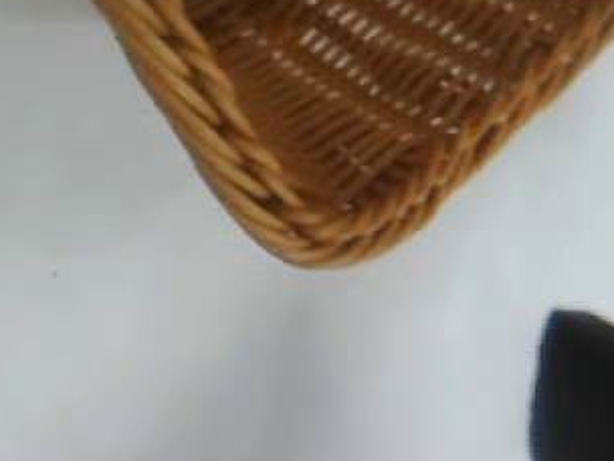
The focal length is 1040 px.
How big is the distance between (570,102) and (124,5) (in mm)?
255

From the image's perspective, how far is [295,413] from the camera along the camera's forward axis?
374 mm

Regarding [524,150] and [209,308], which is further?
[524,150]

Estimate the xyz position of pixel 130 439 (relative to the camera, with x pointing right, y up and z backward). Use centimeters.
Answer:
(-5.6, -6.7, -33.4)

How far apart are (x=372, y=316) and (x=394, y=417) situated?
0.046 meters

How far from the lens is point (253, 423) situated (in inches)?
14.31

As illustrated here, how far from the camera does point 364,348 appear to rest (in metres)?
0.385

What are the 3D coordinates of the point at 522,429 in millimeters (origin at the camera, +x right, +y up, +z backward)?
(89, -83, -452)

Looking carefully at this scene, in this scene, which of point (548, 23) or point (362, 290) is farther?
point (362, 290)

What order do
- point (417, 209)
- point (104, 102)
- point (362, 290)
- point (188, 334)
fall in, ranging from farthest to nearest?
1. point (362, 290)
2. point (188, 334)
3. point (104, 102)
4. point (417, 209)

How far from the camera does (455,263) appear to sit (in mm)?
400

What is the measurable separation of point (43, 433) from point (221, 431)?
67 mm

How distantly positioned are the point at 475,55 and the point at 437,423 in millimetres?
191

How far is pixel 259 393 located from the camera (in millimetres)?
361

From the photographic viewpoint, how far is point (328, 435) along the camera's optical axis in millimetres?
386

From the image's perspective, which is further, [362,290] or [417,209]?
[362,290]

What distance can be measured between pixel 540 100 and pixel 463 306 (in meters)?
0.156

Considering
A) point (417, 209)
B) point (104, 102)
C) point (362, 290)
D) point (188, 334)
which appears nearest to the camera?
point (417, 209)

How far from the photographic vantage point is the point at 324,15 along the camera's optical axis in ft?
0.978

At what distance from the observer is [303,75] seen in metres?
0.286

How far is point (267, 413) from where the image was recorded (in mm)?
366

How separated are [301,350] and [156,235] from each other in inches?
3.09

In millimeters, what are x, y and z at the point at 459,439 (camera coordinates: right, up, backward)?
(61, -84, -431)
